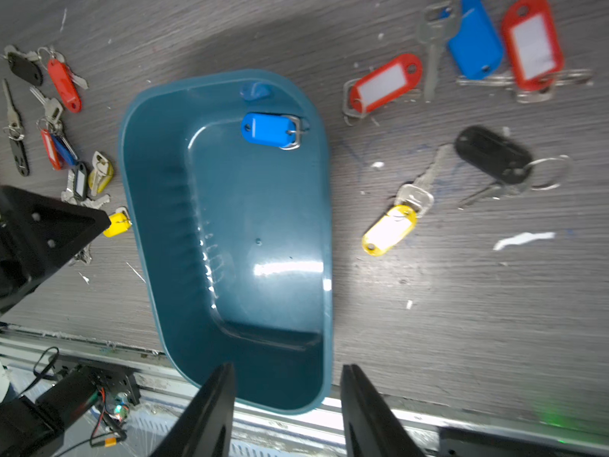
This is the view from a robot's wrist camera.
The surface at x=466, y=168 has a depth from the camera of 18.6 cm.
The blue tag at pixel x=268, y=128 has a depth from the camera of 20.4 cm.
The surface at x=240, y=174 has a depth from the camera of 23.8 cm.
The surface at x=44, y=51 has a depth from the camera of 27.4 cm.
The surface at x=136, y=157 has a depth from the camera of 19.7 cm.
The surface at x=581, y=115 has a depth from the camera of 16.1 cm.
